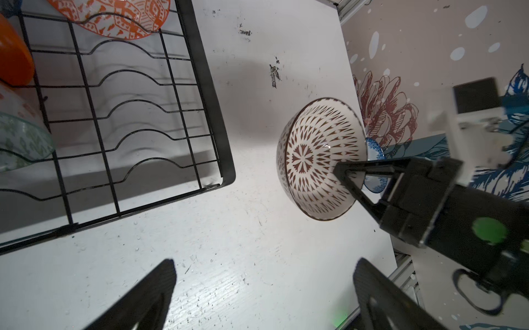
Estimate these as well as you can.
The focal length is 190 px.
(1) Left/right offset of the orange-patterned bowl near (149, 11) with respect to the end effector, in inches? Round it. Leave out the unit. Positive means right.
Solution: -6
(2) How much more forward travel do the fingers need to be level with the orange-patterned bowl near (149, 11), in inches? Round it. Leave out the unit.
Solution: 9
